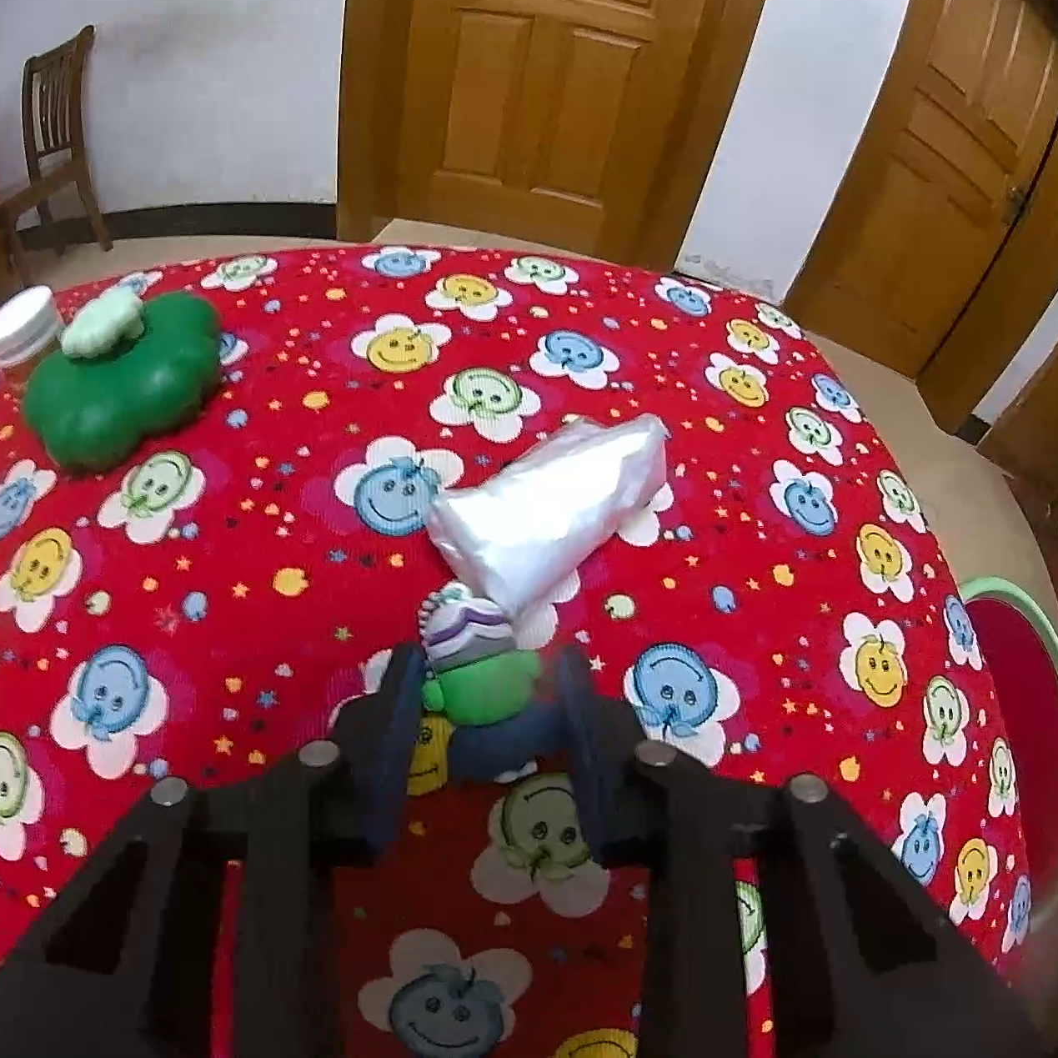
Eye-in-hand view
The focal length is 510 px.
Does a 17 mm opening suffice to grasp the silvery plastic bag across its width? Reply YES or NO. NO
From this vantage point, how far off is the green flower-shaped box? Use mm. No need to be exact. 136 mm
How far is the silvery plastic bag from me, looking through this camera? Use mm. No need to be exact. 126 mm
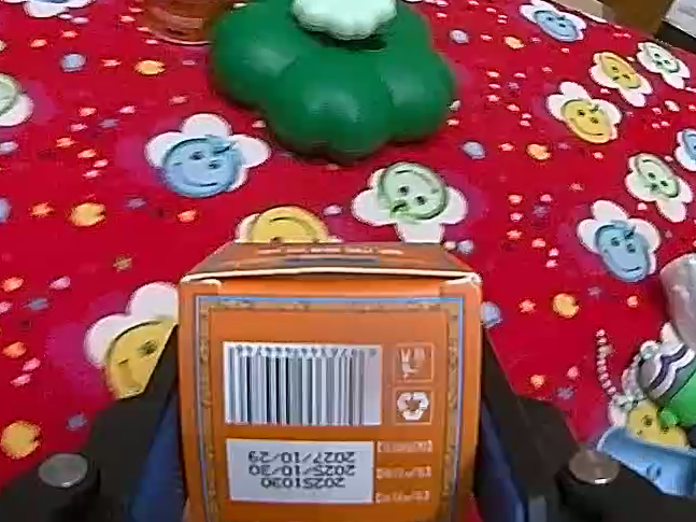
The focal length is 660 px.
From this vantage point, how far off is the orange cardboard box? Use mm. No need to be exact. 89 mm
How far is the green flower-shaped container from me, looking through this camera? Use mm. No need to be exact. 227 mm
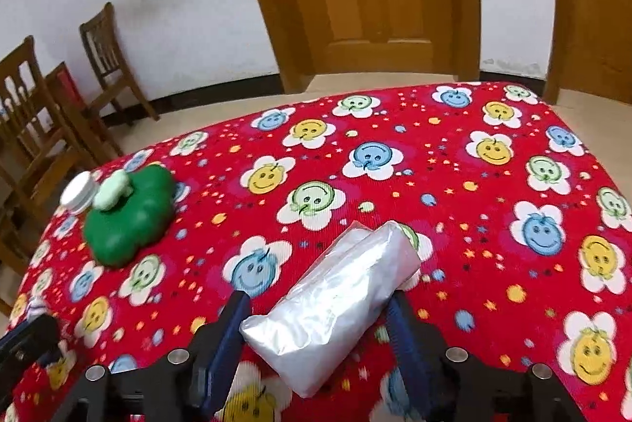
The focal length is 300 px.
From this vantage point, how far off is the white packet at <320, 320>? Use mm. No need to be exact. 96 mm
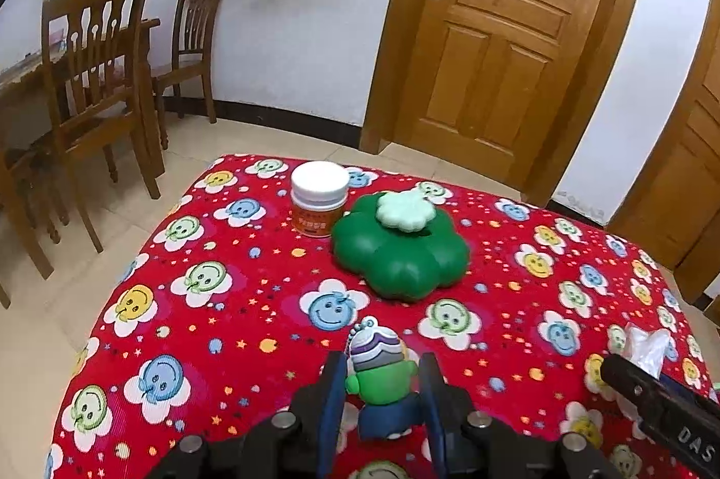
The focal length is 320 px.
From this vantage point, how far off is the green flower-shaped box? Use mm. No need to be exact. 190 mm
